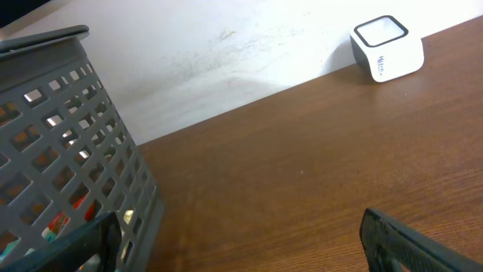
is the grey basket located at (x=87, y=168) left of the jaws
Yes.
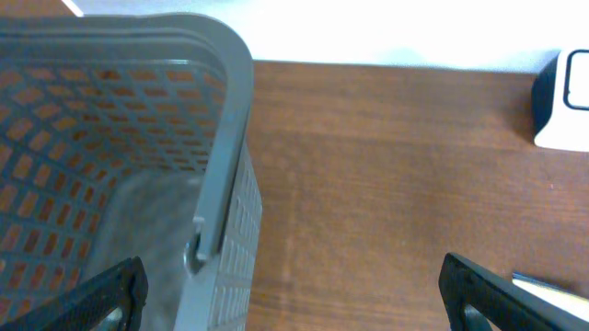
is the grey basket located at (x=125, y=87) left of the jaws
Yes.
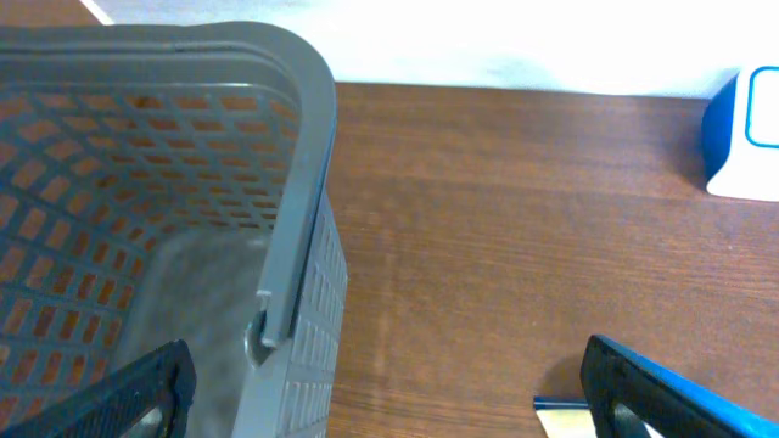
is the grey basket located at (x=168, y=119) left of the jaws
Yes.
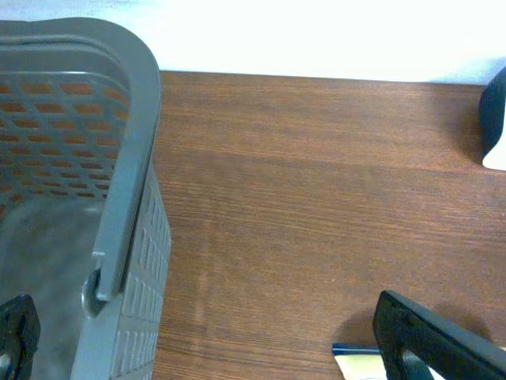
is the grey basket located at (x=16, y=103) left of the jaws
Yes.
